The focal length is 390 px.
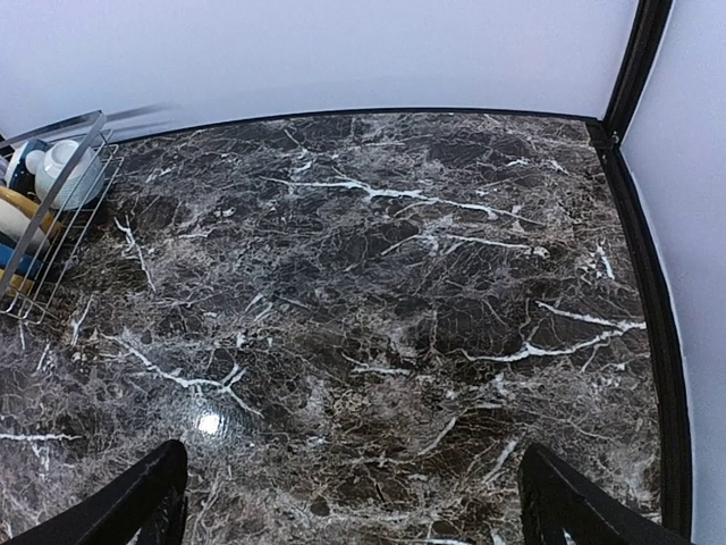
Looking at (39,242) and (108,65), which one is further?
(108,65)

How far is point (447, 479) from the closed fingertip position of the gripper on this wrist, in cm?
21.7

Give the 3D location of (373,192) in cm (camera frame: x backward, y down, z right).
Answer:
(-42.0, -8.9, 2.3)

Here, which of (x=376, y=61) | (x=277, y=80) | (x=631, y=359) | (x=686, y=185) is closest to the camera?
(x=631, y=359)

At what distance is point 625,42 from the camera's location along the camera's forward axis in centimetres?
35.2

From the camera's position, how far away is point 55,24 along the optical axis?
1.272ft

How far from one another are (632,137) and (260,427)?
58.4 cm

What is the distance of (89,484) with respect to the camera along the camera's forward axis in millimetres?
295

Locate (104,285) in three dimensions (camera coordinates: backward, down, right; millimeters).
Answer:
(-419, 15, -310)

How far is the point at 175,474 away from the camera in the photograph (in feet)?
0.282

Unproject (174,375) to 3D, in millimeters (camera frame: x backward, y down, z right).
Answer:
(-346, 100, -176)

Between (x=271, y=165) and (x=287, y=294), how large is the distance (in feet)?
0.615

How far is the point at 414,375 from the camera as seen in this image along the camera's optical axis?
31.5 cm

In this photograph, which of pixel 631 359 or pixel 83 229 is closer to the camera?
pixel 631 359

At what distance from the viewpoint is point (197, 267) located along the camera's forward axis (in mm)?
407

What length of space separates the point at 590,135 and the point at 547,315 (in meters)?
0.291

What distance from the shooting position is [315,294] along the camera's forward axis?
1.207 ft

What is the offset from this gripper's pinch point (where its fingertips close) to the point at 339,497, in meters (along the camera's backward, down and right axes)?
(-0.179, 0.125, -0.011)

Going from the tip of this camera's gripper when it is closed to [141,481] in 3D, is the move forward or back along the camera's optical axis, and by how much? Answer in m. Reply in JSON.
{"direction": "back", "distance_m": 0.024}

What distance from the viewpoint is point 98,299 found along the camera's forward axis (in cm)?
41.0

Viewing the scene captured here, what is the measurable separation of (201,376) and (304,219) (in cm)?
19.5

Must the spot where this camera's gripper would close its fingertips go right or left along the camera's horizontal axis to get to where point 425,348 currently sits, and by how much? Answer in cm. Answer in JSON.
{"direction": "right", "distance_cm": 6.2}

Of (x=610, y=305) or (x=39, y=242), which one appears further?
(x=39, y=242)

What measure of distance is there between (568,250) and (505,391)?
0.160m

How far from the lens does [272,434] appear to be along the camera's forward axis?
30.6cm

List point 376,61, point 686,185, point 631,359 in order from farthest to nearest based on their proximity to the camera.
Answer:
1. point 376,61
2. point 686,185
3. point 631,359

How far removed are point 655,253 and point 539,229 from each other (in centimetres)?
14.6
